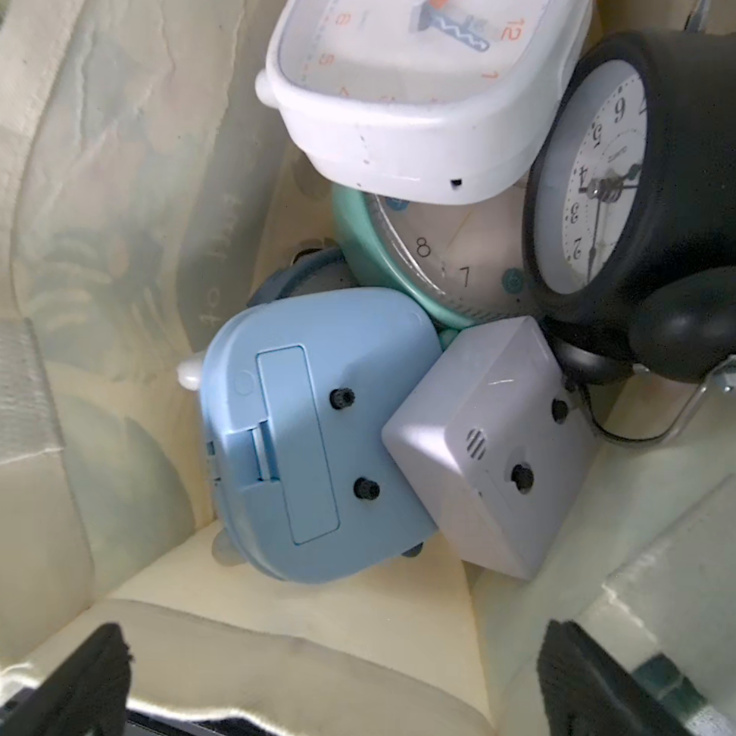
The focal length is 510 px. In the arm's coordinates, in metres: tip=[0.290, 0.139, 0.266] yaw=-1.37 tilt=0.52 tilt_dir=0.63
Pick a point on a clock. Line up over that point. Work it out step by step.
Clock: pixel (436, 15)
Where the gripper would land: (378, 533)
Error right in the picture ≈ 0.017 m
Error up in the picture ≈ 0.153 m
Picture right, in the arm's axes = (cos(yaw), sin(yaw)) = (cos(-1.37), sin(-1.37)) = (0.199, -0.980)
Picture up, in the arm's axes = (-sin(yaw), cos(yaw)) = (0.980, 0.199)
Move = error right × picture right + error up × picture up = 0.017 × (0.199, -0.980) + 0.153 × (0.980, 0.199) = (0.153, 0.014) m
Goal = tip + move = (0.290, 0.139) + (0.153, 0.014) = (0.443, 0.153) m
Length of the move = √(0.153² + 0.014²) = 0.154 m
Lined up to begin with (within 0.02 m)? 0.154 ≥ 0.02, so no
